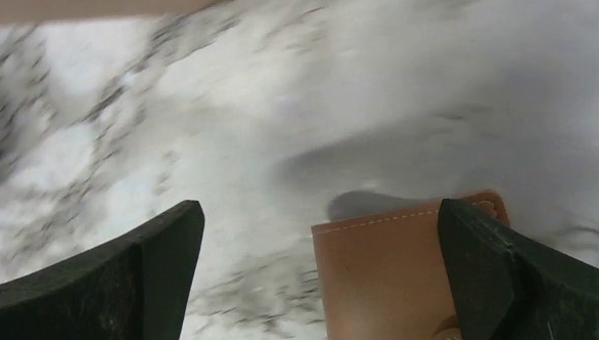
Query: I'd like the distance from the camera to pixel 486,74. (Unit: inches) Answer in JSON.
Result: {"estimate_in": 5.0}
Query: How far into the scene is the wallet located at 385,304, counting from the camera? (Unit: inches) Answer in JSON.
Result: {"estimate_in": 5.8}
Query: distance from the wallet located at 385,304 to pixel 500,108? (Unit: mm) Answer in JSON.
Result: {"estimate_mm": 73}
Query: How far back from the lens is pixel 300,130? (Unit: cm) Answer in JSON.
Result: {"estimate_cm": 16.1}
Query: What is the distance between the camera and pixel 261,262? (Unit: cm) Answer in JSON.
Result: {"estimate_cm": 19.2}
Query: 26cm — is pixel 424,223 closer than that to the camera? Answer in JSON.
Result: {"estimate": true}
